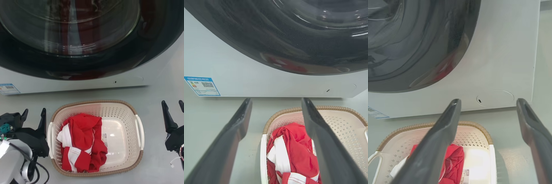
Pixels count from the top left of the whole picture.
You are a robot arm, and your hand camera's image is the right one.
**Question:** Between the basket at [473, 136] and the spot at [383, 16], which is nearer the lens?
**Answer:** The spot at [383, 16] is the nearer one.

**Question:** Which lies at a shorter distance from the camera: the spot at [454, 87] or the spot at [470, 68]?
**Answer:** The spot at [470, 68] is nearer the lens.

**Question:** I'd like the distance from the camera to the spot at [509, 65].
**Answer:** About 0.300 meters.

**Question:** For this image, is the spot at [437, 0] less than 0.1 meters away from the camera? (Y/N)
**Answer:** N

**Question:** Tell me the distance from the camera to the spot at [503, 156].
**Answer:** That's 0.384 meters.

